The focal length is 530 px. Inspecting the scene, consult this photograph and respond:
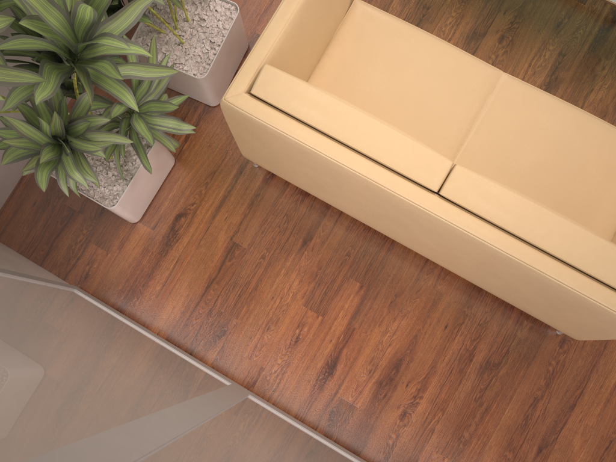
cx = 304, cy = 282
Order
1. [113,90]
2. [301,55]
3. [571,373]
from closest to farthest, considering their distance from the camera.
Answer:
1. [113,90]
2. [301,55]
3. [571,373]

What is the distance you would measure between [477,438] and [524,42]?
2066mm

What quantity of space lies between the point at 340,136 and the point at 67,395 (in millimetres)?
1277

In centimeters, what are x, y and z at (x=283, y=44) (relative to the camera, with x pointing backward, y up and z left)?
(-207, 93, 8)

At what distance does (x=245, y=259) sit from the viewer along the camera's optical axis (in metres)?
2.75

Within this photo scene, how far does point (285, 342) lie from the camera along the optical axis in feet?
8.82

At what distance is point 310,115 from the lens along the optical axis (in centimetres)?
196

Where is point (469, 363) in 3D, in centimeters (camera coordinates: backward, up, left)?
(-263, -40, -82)

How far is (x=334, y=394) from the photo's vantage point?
2.64 m

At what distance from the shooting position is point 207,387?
221 centimetres

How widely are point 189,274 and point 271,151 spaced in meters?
0.85

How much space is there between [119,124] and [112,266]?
0.75 m

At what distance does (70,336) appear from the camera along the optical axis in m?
1.75

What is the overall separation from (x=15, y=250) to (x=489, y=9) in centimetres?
284

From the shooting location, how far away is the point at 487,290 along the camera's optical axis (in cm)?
247

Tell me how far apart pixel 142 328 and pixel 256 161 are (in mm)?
1001

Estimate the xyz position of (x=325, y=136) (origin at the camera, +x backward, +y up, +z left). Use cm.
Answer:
(-199, 55, -8)

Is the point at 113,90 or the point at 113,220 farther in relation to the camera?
the point at 113,220

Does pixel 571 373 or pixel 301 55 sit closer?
pixel 301 55

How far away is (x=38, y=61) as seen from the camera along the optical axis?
2.10 m

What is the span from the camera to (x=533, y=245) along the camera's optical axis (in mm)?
1895

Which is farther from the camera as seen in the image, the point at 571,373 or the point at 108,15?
the point at 571,373

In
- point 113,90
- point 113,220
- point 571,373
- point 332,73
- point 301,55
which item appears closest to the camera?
point 113,90
